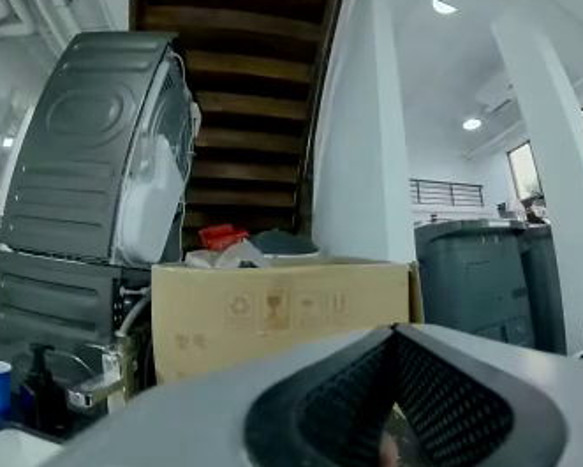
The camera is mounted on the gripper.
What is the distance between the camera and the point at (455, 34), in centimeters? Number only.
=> 312.6
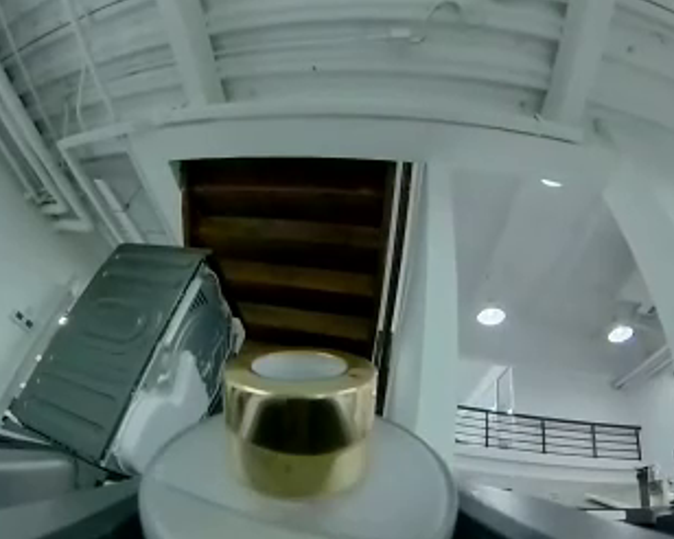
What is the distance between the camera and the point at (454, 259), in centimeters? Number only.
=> 107.2
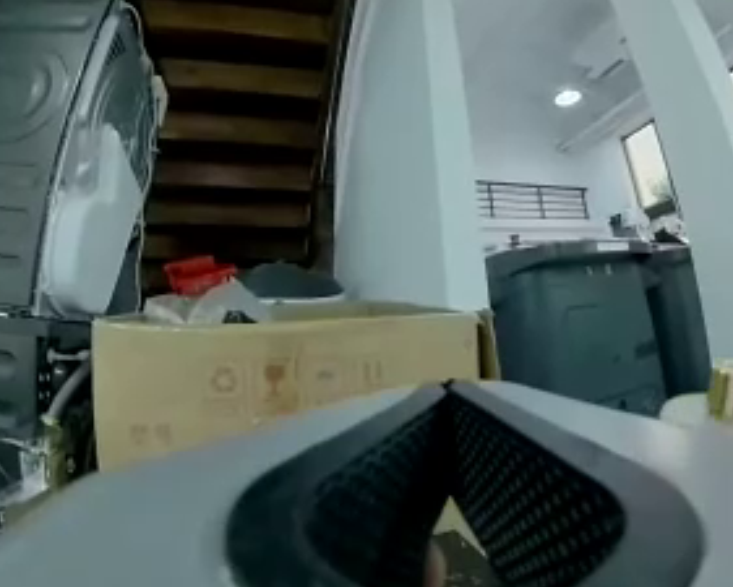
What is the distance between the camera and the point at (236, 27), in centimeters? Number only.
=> 140.5
